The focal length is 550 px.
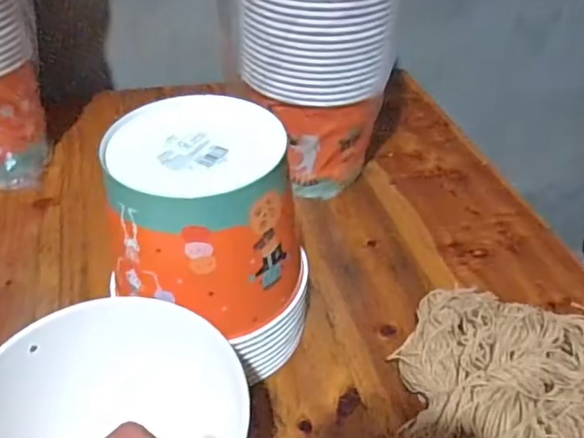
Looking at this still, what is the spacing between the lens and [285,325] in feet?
1.536

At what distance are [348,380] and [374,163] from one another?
12.83 inches

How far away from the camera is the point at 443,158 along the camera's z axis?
719mm

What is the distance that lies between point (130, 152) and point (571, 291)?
446mm

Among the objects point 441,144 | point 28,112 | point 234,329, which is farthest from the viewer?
point 441,144

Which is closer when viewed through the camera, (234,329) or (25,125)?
(234,329)

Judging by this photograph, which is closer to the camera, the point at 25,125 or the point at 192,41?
the point at 25,125

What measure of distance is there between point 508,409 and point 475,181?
13.68 inches

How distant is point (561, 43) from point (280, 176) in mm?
1054

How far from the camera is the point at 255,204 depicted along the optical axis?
371mm

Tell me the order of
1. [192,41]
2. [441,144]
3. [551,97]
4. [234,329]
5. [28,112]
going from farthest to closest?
[551,97], [192,41], [441,144], [28,112], [234,329]

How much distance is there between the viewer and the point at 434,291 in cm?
53.0

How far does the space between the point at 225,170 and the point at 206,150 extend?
32mm

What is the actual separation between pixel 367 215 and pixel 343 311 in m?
0.150

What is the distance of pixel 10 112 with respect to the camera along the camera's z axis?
24.96 inches

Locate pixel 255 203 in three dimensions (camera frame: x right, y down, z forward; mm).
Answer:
(-25, -10, 370)

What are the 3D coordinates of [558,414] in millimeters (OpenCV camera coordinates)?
(205, 150, 421)

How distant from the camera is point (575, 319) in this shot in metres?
0.503

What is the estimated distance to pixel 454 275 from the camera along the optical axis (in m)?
0.562

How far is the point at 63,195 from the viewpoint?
2.124ft

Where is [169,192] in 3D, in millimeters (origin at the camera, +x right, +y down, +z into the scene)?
(-79, -17, 356)

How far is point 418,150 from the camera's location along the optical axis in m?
0.734

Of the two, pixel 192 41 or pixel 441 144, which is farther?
pixel 192 41
